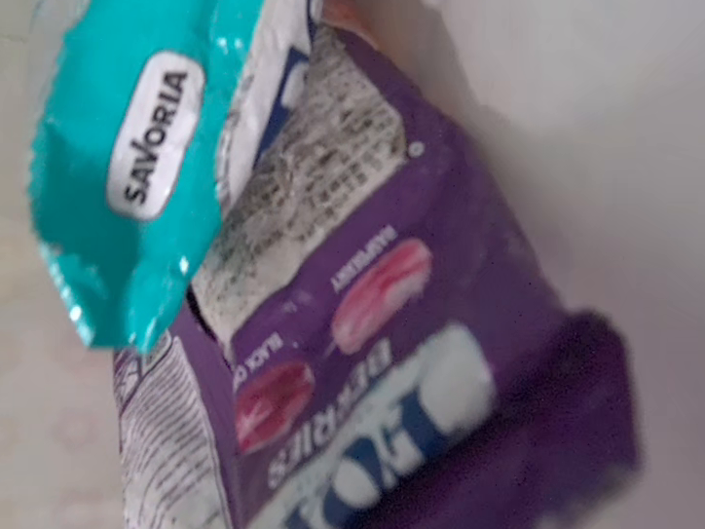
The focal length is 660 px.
the surface at x=283, y=381 depth	0.10 m.
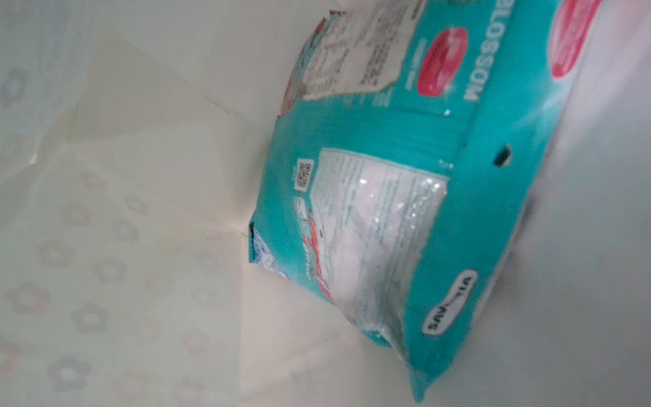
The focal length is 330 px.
the surface at x=264, y=253 depth	0.20 m.
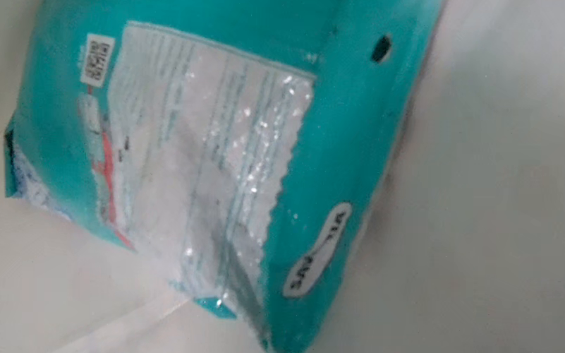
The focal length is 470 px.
the surface at x=517, y=118 depth	0.11 m.
